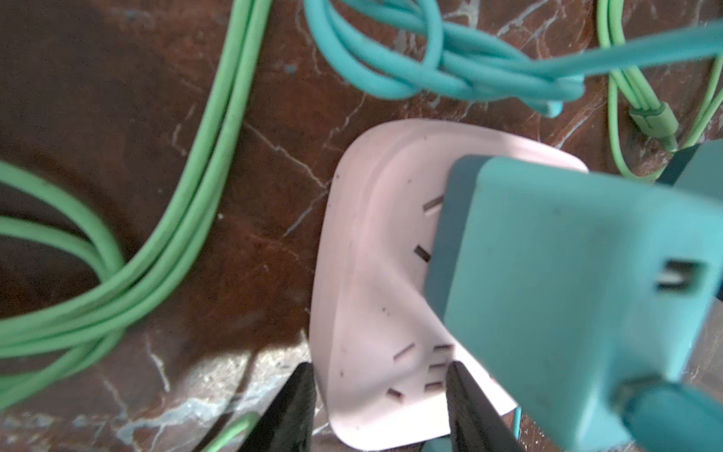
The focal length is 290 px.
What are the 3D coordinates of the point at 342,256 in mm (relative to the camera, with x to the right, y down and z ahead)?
(-5, 7, 77)

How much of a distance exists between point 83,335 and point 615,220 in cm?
11.0

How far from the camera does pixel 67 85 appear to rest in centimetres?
7.1

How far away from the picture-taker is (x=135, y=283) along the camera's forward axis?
80mm

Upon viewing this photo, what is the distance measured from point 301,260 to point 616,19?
157 mm

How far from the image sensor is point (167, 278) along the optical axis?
8.1cm

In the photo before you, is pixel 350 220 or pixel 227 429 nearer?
pixel 350 220

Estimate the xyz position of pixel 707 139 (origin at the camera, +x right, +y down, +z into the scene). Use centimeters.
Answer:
(22.6, -5.3, 17.4)

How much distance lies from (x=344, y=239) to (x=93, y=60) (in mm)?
70

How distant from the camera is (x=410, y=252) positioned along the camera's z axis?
0.08 meters

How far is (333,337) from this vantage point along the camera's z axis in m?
0.08

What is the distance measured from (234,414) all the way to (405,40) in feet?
0.43

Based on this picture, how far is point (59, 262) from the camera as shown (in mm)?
80

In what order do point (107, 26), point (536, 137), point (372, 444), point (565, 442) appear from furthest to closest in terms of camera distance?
1. point (536, 137)
2. point (372, 444)
3. point (107, 26)
4. point (565, 442)

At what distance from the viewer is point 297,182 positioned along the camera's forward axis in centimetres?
9.3

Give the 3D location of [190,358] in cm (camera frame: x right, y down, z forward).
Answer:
(-5.3, 3.8, 9.8)

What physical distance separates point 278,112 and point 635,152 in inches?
7.33

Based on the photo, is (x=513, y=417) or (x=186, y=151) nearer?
(x=186, y=151)

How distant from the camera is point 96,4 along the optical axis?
68 millimetres

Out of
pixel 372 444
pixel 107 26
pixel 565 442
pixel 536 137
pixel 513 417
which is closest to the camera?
pixel 565 442

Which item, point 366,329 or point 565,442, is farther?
point 366,329

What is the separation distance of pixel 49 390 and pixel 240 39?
10.1 centimetres

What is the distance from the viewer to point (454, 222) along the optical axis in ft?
0.23
